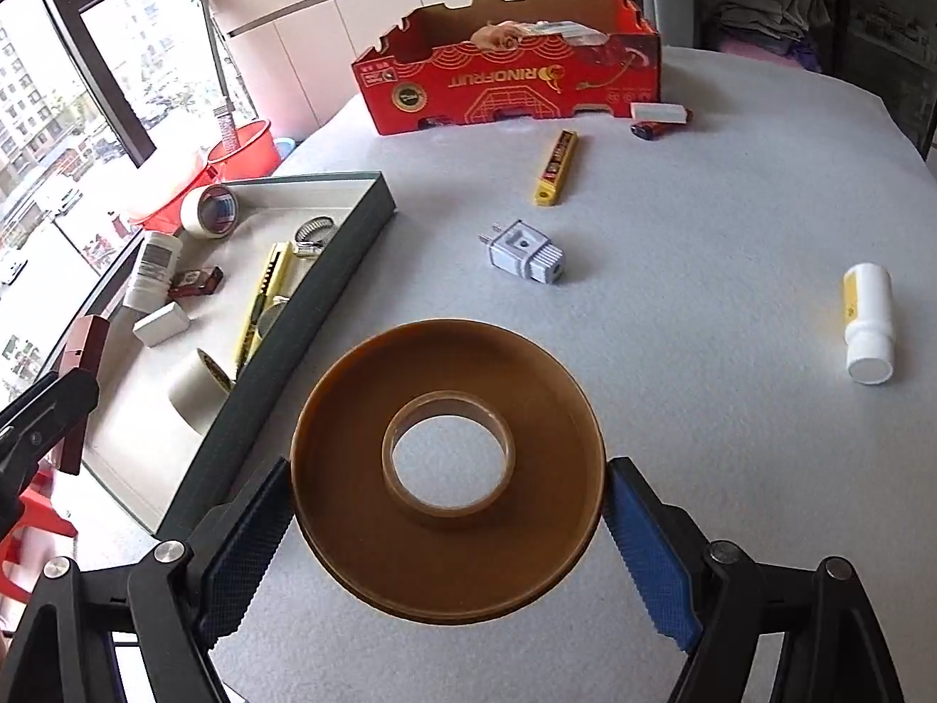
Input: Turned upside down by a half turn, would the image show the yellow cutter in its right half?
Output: yes
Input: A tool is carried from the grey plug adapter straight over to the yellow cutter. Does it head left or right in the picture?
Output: left
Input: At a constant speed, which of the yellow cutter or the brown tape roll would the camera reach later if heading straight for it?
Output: the yellow cutter
